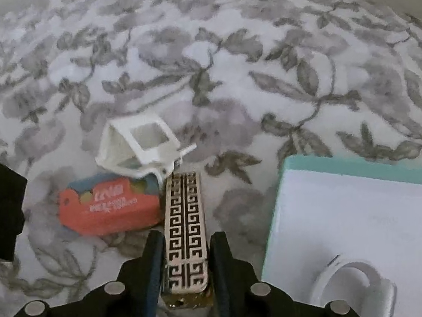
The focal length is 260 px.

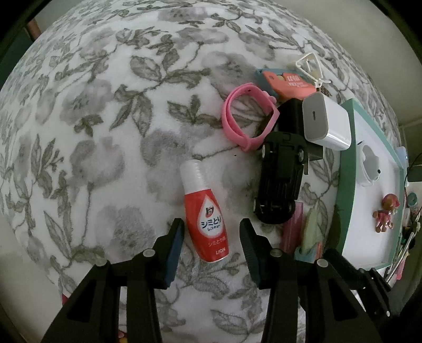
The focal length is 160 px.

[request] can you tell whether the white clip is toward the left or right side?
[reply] right
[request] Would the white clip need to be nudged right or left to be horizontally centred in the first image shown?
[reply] right
